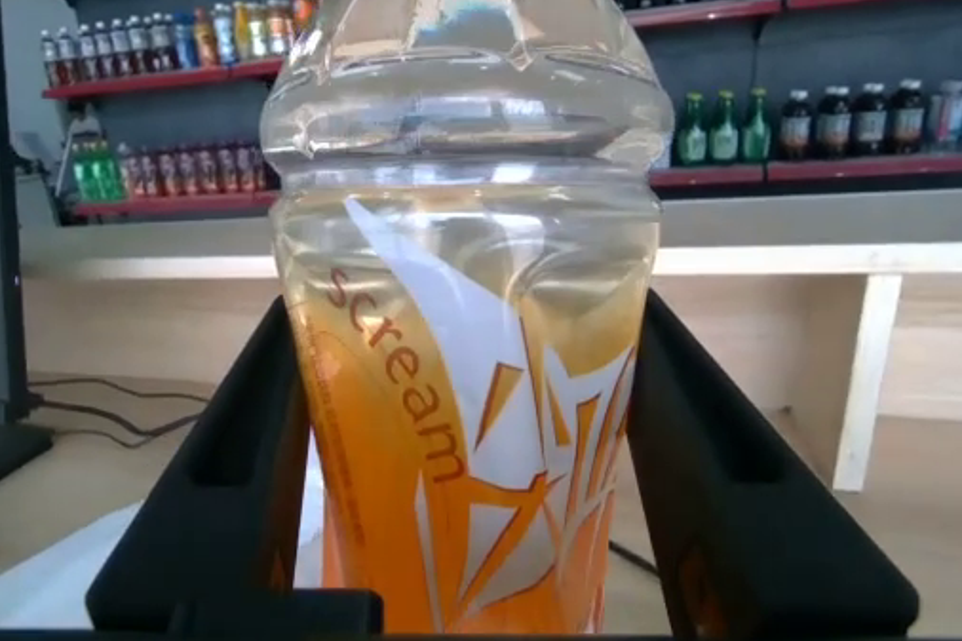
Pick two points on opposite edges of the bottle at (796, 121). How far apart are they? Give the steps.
Actual size ~ 18.2 cm
Opposite edges: (793, 161), (799, 91)
Apparent size = sqrt((799 - 793)**2 + (161 - 91)**2) = 70 px
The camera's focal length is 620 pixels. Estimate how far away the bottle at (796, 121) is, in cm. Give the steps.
Distance from the camera = focal length * actual size / apparent size = 620 * 18.2 / 70 = 161.2 cm
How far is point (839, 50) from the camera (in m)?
1.665
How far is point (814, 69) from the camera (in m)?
1.700
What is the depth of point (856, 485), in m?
0.389
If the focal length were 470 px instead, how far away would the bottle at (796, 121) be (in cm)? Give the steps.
Distance from the camera = focal length * actual size / apparent size = 470 * 18.2 / 70 = 122.2 cm
